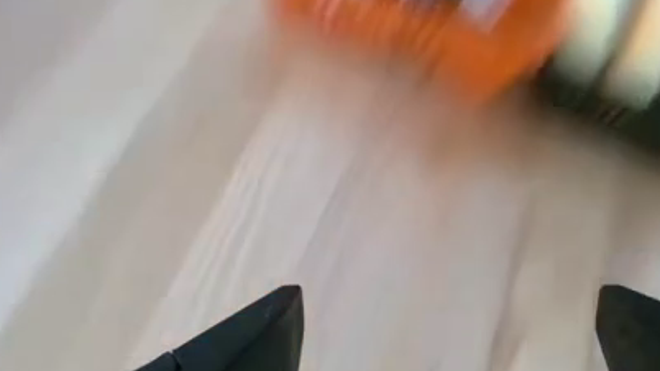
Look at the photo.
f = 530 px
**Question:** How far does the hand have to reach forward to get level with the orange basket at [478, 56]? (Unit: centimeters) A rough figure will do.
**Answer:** About 19 cm along the axis.

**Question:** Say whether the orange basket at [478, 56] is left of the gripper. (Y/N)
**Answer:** N

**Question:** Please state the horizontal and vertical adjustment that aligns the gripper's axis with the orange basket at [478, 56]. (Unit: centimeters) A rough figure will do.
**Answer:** It's 3 cm to the right and 4 cm up in the gripper's frame.

